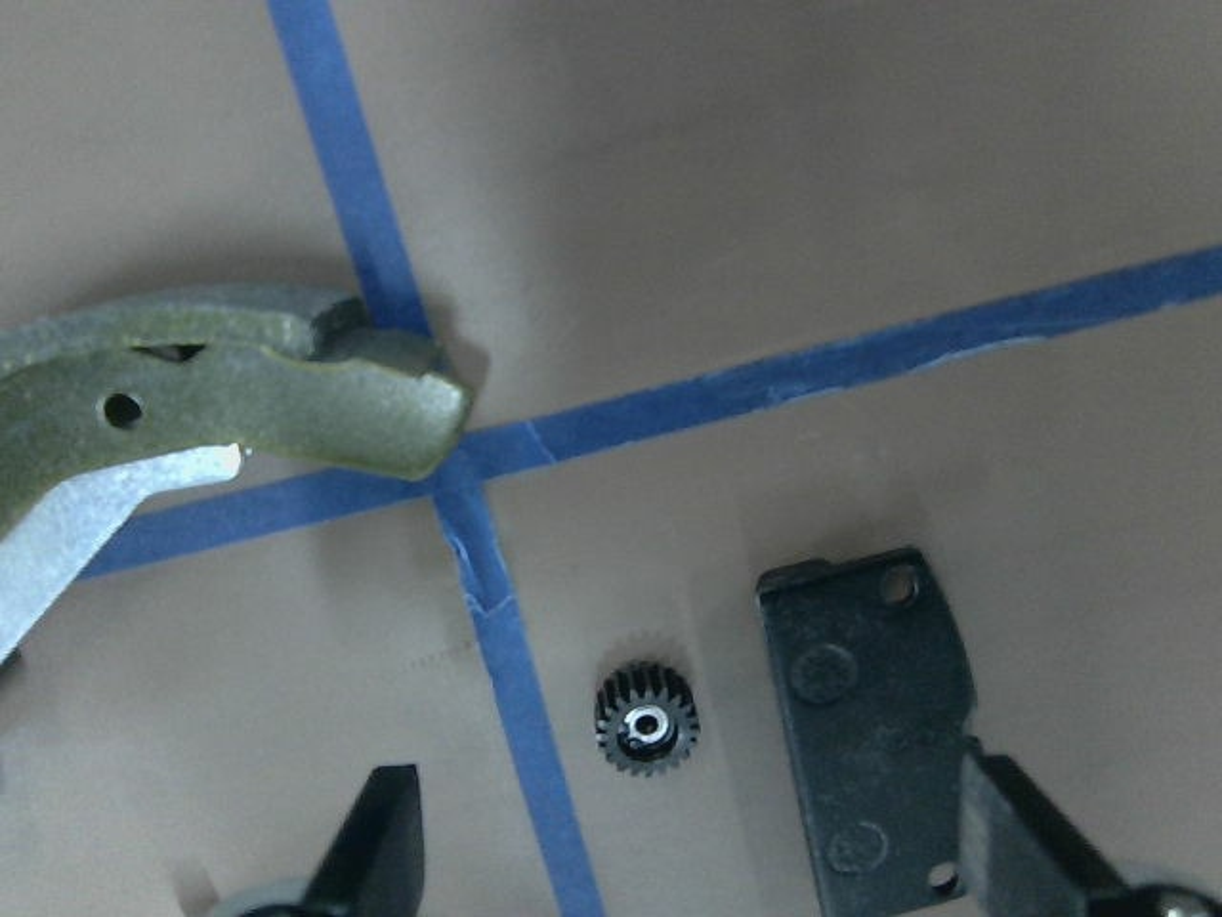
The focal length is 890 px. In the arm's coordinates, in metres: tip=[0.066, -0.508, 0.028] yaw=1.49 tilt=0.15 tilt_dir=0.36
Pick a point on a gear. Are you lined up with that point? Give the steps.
Gear: pixel (646, 725)
Going straight down, the gripper lands at: (668, 706)
Offset right in the picture ≈ -0.005 m
Offset up in the picture ≈ -0.005 m
Picture right, in the arm's axes = (cos(yaw), sin(yaw)) = (cos(1.49), sin(1.49)) = (0.081, 0.997)
Picture up, in the arm's axes = (-sin(yaw), cos(yaw)) = (-0.997, 0.081)
Move = offset right × picture right + offset up × picture up = -0.005 × (0.081, 0.997) + (-0.005) × (-0.997, 0.081) = (0.005, -0.005) m
New position = tip + move = (0.066, -0.508) + (0.005, -0.005) = (0.071, -0.513) m
Distance to move = √(0.005² + (-0.005)²) = 0.007 m
Lined up (within 0.02 m)? 0.007 < 0.02, so yes
